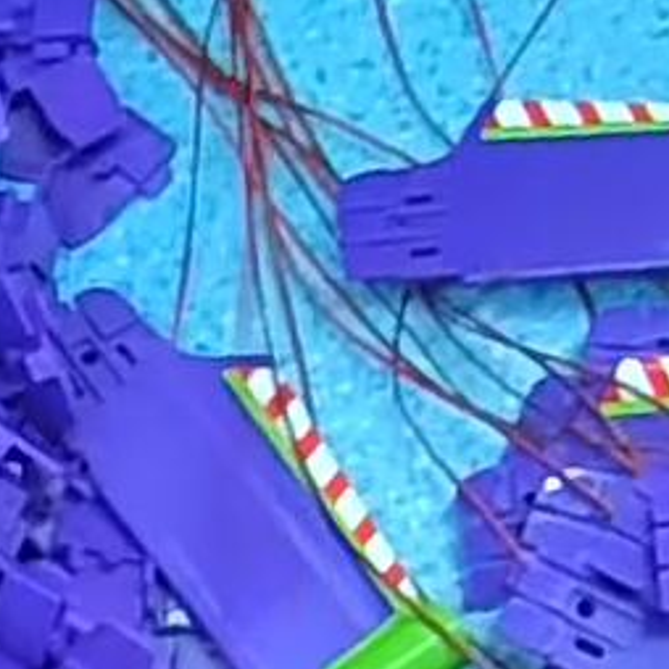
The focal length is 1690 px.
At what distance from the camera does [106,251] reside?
0.304 meters

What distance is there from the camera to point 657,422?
11.02 inches

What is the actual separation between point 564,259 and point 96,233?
83mm

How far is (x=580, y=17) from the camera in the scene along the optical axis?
322 mm

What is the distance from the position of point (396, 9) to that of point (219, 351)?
0.075 m

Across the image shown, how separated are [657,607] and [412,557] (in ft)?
0.155

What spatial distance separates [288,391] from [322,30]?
72 mm

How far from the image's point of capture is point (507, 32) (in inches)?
12.62

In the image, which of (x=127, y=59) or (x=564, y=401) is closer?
(x=564, y=401)

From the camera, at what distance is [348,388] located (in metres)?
0.297

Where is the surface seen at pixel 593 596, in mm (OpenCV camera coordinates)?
(41, 41, 265)

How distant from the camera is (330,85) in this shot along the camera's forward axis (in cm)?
31.7

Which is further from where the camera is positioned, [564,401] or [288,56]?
[288,56]

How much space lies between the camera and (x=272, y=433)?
0.287 m

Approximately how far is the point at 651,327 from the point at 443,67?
0.208 feet

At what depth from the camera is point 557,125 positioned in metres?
0.309

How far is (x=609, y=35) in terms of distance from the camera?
32.2 centimetres

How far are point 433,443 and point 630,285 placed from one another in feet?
0.149

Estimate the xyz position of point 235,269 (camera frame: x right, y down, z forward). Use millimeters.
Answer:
(-18, -11, 302)

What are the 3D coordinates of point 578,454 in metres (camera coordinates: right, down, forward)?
(0.040, 0.020, 0.282)
